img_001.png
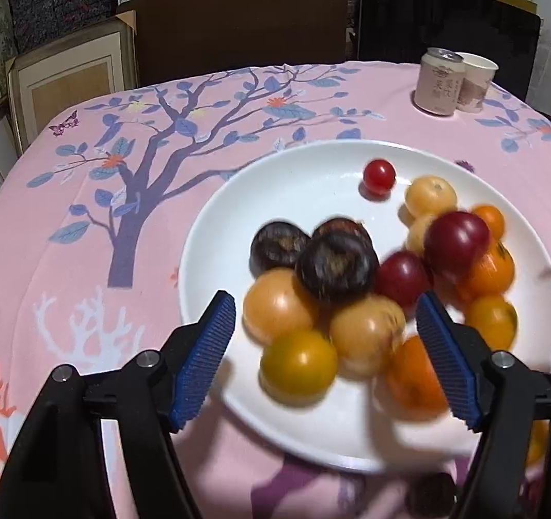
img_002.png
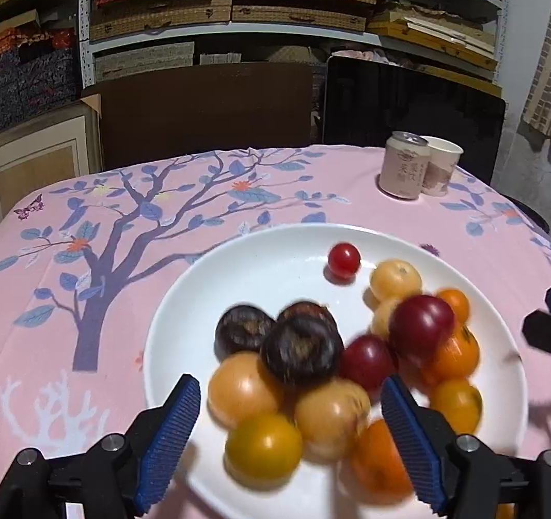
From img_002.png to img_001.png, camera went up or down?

down

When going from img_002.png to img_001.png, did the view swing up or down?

down

